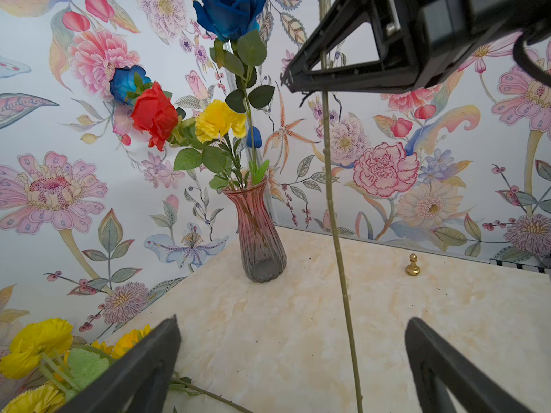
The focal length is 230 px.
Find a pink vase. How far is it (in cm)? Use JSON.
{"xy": [262, 251], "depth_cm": 50.5}
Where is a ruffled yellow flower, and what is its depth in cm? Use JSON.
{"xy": [219, 119], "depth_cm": 32.5}
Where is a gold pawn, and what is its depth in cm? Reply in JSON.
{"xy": [412, 268], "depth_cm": 46.2}
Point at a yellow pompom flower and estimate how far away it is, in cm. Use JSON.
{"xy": [47, 337], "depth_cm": 30.9}
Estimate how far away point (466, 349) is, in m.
0.323
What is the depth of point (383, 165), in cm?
57.5
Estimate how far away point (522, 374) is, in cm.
28.6
